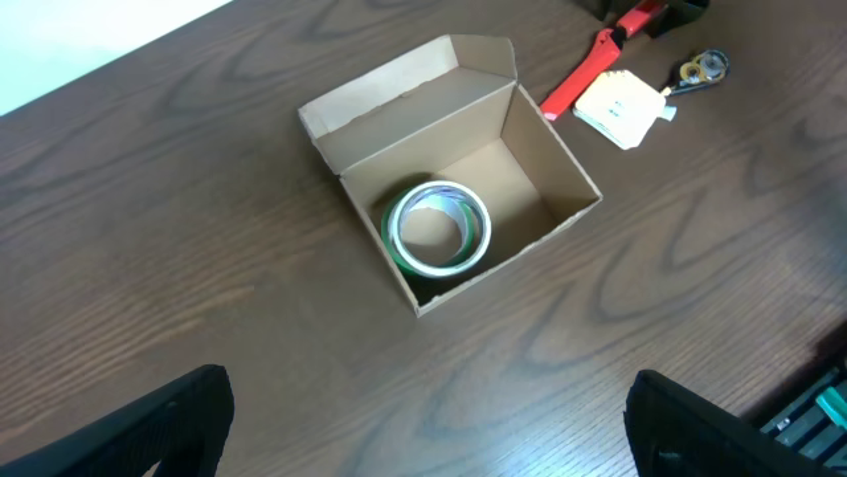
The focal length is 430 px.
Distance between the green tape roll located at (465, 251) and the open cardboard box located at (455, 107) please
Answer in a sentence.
A string stretched from the green tape roll located at (465, 251) to the open cardboard box located at (455, 107) would measure 136 millimetres.
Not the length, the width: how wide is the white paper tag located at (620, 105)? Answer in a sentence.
From the image, the width of the white paper tag located at (620, 105) is estimated at 83 millimetres.
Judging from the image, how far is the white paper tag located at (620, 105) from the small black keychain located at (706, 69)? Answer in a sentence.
The segment joining the white paper tag located at (620, 105) and the small black keychain located at (706, 69) has a length of 126 millimetres.
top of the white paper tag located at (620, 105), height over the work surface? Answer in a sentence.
Measured up from the work surface, the highest point of the white paper tag located at (620, 105) is at 20 millimetres.
